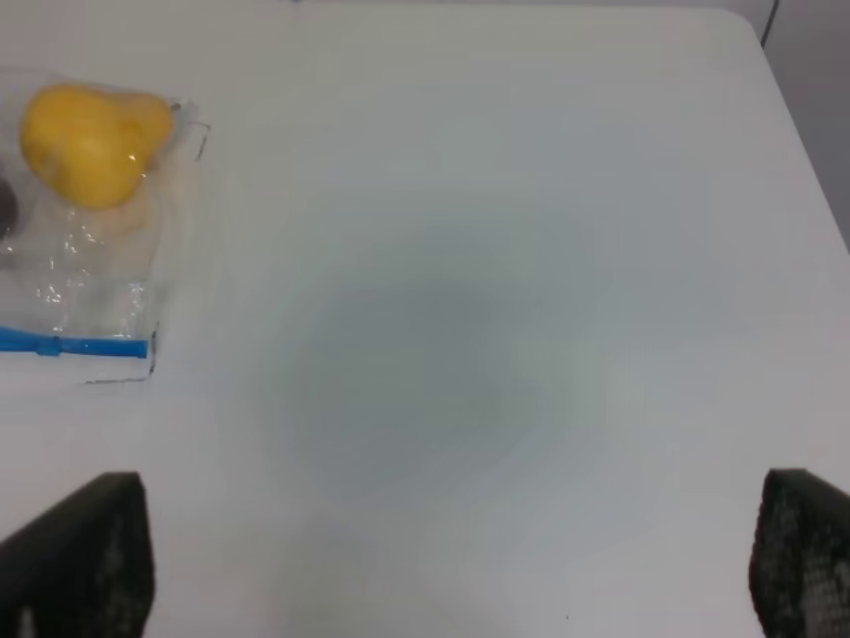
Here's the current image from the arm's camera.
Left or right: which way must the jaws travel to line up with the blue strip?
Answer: left
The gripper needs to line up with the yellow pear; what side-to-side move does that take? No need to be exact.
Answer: 199 millimeters left
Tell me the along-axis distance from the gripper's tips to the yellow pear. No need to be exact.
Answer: 382 millimeters
